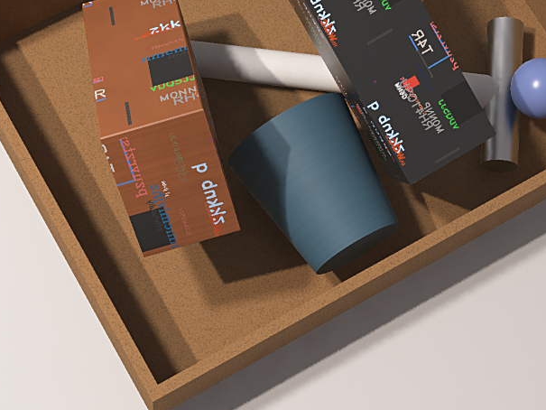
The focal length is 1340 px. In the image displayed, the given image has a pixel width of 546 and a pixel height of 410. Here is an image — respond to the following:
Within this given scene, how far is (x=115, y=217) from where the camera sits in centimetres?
93.7

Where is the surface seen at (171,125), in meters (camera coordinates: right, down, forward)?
(-0.059, -0.046, 0.778)

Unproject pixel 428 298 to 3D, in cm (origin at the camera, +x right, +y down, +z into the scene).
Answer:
(10.8, 6.5, 94.1)

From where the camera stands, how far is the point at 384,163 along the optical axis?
909mm

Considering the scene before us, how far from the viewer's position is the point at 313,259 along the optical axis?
0.882 metres

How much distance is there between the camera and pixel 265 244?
940 millimetres

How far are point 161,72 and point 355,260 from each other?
8.45 inches

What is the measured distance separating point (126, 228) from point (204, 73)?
0.124 m

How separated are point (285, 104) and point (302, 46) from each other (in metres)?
0.047

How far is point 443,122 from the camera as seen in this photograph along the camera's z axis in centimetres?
84.3

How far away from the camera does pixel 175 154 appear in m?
0.792

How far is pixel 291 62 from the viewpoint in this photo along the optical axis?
0.954 meters

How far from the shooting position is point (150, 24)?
2.820 feet

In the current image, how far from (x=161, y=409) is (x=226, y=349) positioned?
74 millimetres

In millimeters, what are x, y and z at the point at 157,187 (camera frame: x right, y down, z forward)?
(-69, -11, 804)

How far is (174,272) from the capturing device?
0.929 m
